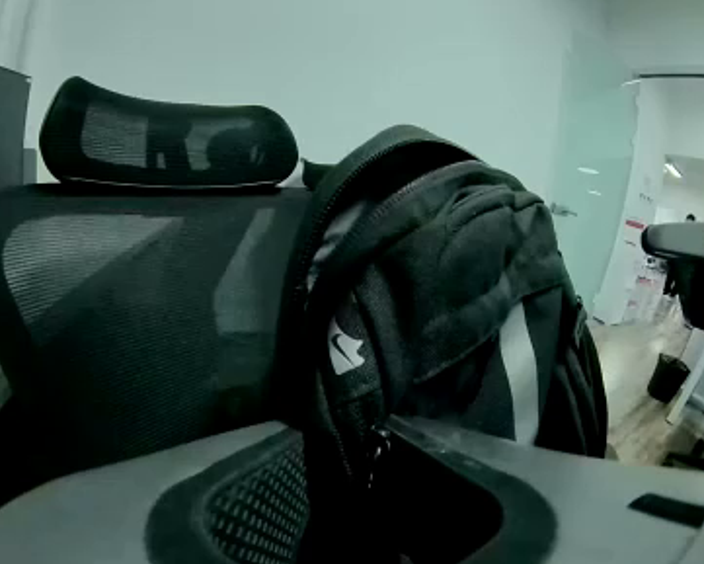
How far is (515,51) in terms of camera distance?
1539 millimetres

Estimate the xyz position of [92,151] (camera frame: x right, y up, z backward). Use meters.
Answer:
(-0.296, 0.149, -0.253)

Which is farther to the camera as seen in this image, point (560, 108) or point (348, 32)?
point (560, 108)

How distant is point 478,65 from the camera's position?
1500 mm

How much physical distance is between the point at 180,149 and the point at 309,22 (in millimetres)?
1332

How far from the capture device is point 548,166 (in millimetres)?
1894

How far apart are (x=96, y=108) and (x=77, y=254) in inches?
7.12

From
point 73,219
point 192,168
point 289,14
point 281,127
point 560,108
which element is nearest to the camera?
point 73,219

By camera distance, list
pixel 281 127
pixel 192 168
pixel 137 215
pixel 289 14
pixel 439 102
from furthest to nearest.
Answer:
pixel 439 102 → pixel 289 14 → pixel 281 127 → pixel 192 168 → pixel 137 215

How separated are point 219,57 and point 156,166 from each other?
1.184m

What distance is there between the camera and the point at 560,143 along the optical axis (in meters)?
1.854

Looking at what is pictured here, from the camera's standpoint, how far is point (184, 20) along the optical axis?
0.927m

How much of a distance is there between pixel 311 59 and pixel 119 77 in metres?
0.883

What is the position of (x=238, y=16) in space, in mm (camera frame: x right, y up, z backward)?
(-510, 1217, -1017)

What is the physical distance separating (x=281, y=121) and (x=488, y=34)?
1.914 m

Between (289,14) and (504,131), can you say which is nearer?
(289,14)

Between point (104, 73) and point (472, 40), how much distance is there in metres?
1.983

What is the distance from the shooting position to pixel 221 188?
40.4cm

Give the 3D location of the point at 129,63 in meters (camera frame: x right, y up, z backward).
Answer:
(-0.953, 0.943, -0.900)

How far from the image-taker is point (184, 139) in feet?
1.185

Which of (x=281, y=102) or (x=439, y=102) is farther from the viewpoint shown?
(x=439, y=102)

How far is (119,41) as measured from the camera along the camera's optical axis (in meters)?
0.837

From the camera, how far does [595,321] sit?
2.669 metres
